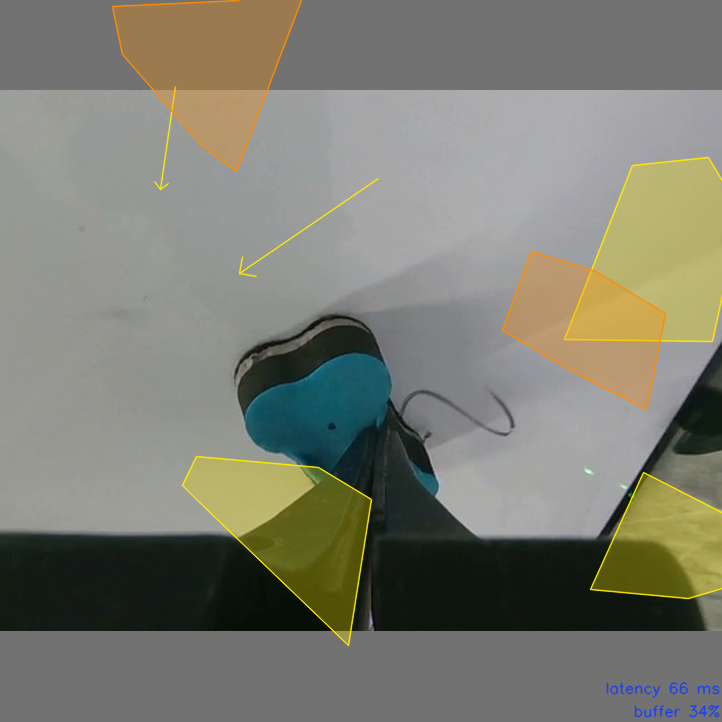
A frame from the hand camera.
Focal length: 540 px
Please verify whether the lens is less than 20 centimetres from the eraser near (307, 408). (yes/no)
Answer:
Yes
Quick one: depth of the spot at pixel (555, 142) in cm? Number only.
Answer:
14
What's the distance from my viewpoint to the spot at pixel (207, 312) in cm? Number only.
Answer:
15
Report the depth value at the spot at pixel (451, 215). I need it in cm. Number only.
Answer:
15
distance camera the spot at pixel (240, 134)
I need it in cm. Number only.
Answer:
13
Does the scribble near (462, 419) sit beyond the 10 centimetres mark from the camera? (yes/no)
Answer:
Yes
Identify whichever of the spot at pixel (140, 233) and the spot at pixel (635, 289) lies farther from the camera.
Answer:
spot at pixel (635, 289)
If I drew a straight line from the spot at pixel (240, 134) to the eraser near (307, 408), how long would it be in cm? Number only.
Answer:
7
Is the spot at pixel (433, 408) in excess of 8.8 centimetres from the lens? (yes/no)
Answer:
Yes
